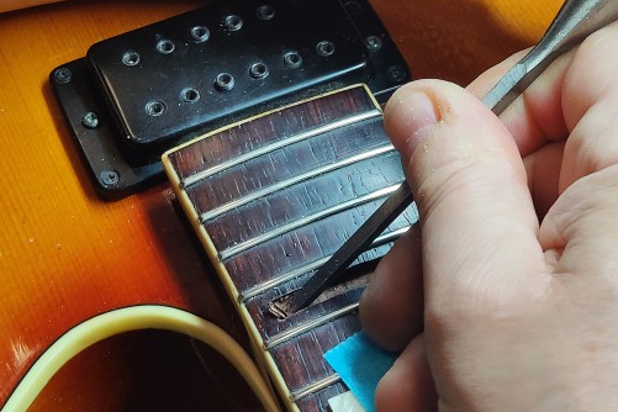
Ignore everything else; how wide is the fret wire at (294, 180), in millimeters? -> 2
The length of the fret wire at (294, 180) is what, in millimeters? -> 52
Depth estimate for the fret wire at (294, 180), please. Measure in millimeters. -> 367
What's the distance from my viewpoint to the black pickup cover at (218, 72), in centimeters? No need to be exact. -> 39
